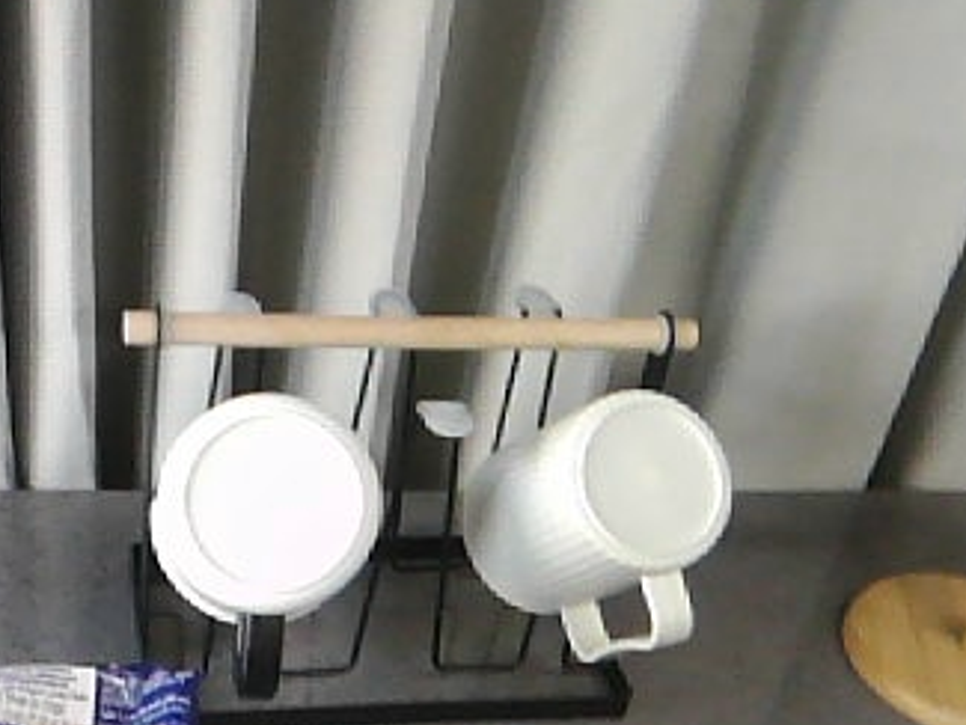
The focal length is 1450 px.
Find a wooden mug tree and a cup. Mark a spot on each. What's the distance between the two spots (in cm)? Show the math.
Wooden mug tree: at (964, 655), depth ≈ 74.2 cm
Cup: at (595, 509), depth ≈ 57.9 cm
Gap across the image ≈ 22.6 cm
Depth gap = 74.2 - 57.9 = 16.3 cm
Distance = √(gap across the image² + depth gap²) = √(22.6² + 16.3²) = 27.9 cm
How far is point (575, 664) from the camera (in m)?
0.701
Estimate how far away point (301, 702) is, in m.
0.662
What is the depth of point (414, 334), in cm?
60.7
